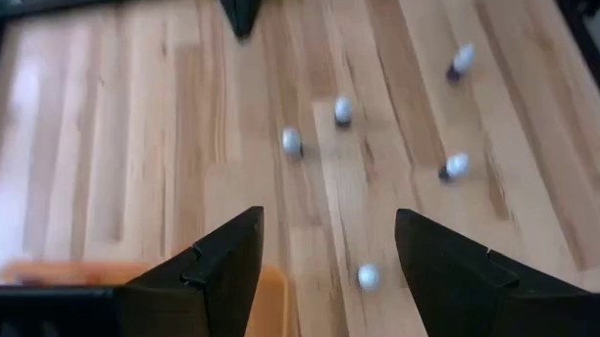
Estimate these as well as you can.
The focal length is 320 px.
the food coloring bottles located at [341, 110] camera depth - 31.9 cm
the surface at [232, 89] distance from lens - 38.3 cm
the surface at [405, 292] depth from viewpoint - 29.7 cm
